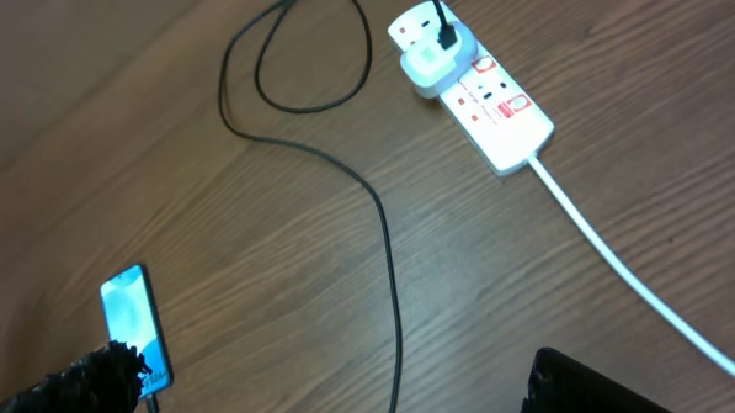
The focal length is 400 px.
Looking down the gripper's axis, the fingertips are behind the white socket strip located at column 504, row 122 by 30.4cm.
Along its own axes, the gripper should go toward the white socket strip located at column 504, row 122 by 15.3cm right and 0.0cm up.
